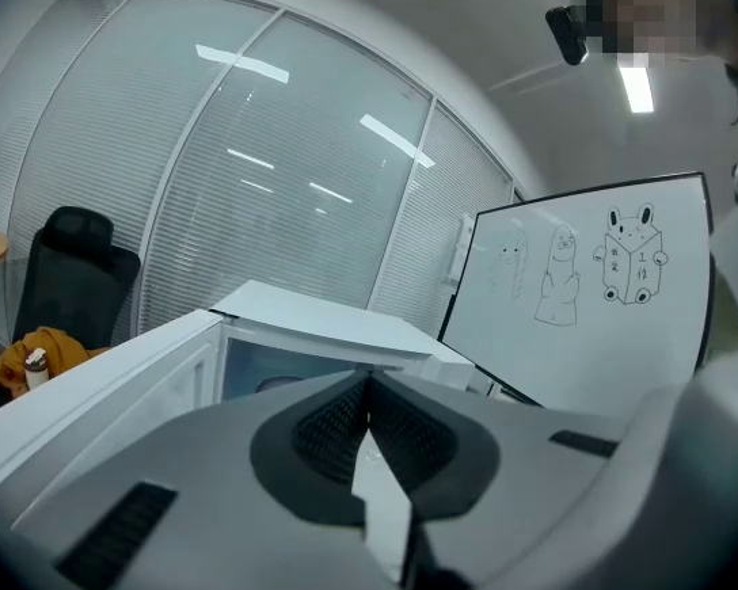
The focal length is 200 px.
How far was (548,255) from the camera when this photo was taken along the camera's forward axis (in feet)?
2.368

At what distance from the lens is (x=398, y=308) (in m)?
1.227

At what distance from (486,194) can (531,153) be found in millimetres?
1166

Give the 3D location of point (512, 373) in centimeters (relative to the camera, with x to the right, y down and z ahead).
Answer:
(61.9, 35.4, 77.5)

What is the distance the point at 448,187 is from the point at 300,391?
4.821 ft

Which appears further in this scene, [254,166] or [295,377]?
[254,166]

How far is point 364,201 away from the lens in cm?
97.4

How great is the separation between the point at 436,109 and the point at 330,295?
1.426m

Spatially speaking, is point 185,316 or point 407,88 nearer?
point 185,316

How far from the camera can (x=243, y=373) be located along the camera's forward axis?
0.428 metres

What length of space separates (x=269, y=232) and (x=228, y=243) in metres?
0.183

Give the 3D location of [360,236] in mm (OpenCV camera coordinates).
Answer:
(-44, -296, 1007)

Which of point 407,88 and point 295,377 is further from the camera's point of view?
point 407,88

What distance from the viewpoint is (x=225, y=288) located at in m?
0.789

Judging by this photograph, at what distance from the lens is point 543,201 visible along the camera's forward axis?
766 mm

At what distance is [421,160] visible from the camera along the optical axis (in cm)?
107.2

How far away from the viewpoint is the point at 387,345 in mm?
329
